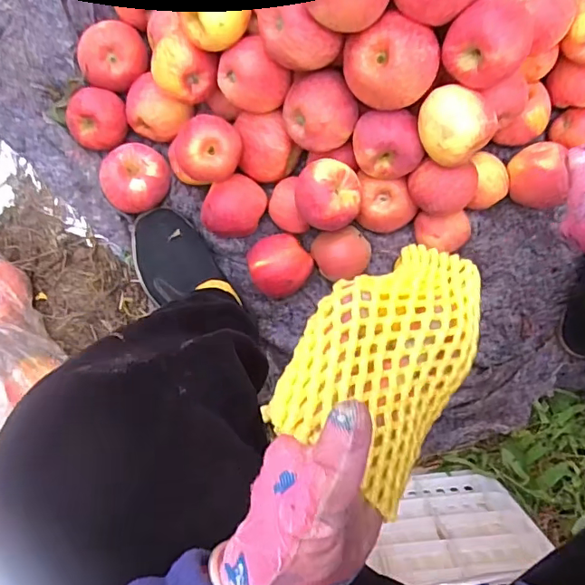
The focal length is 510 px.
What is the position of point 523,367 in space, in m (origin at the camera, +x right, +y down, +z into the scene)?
(0.309, 0.100, 0.677)

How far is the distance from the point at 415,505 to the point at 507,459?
0.494 feet

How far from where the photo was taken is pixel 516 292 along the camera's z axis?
663mm

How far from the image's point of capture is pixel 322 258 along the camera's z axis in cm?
63.1

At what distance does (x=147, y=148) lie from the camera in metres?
0.627

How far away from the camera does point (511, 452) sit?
27.19 inches

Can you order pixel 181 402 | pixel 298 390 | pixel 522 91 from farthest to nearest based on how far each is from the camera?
pixel 522 91 → pixel 181 402 → pixel 298 390

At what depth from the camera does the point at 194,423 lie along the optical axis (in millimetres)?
338

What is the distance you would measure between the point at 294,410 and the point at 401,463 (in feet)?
0.228

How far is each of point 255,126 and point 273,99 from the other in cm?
4.8

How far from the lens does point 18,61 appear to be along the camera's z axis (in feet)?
2.162

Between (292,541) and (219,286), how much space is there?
0.455m

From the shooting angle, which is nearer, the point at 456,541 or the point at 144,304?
the point at 456,541

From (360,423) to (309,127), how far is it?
1.418ft

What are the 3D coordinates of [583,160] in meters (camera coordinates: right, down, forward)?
(0.268, -0.121, 0.465)

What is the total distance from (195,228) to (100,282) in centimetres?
14.6

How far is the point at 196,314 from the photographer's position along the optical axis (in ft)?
1.510

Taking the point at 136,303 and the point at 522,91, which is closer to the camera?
the point at 522,91

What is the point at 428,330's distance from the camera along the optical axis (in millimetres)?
250

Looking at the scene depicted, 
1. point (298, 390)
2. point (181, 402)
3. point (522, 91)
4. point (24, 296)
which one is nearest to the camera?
point (298, 390)

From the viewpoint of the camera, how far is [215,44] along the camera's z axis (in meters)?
0.522

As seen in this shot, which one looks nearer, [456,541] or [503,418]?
[456,541]

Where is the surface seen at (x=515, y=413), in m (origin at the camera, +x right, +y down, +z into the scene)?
(0.300, 0.162, 0.679)
